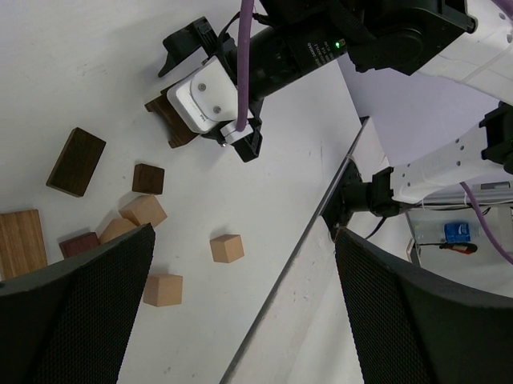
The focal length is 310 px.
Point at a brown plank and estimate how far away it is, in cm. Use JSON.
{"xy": [77, 162], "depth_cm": 28.6}
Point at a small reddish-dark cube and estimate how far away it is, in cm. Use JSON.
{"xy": [148, 178], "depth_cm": 33.9}
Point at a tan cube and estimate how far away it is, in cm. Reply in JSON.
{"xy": [163, 290], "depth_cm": 32.5}
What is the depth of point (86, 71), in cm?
31.2
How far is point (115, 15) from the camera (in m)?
0.339
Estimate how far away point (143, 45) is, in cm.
36.2
